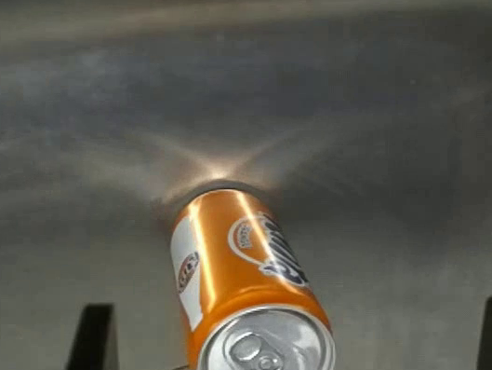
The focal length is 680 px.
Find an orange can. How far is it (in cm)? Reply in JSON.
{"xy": [261, 342], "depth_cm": 25.7}
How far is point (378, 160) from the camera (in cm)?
33.7
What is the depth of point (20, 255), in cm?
34.8
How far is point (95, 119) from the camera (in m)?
0.318
